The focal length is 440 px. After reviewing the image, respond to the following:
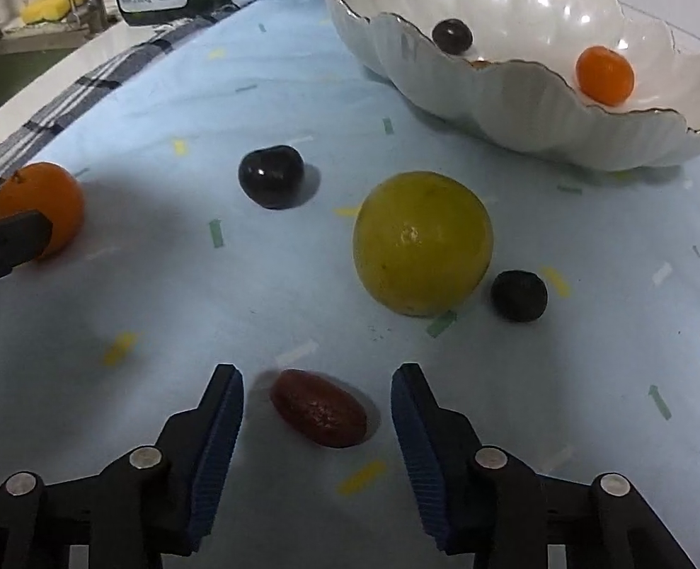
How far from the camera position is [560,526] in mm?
66

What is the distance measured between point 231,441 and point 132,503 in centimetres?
3.8

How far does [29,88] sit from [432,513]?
0.410 meters

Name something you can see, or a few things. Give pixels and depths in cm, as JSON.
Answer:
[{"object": "white scalloped bowl", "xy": [524, 117], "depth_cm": 16.5}, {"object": "dark red date", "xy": [320, 407], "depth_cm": 12.2}, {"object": "yellow-green lemon", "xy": [422, 252], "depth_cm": 12.9}, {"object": "small dark fruit", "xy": [520, 294], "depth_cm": 15.2}, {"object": "dark plum", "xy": [453, 35], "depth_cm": 26.2}]

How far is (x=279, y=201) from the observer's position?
7.10 inches

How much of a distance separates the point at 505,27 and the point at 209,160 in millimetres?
277

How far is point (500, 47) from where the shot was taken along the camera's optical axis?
11.50 inches

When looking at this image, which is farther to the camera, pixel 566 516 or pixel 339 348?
pixel 339 348

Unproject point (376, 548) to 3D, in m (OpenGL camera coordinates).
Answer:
(0.009, -0.075, -0.108)

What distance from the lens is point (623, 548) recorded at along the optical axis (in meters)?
0.052

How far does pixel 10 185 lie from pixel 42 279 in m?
0.045

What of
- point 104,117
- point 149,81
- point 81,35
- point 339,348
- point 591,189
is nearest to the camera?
point 339,348

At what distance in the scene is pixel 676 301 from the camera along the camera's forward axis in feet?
0.532

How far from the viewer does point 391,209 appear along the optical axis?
0.439 ft

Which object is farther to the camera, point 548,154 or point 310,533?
point 548,154

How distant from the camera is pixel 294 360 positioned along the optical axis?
0.143 metres

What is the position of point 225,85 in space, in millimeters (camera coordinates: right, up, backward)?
(-76, 123, -243)

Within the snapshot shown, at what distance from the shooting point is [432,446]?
0.083 metres
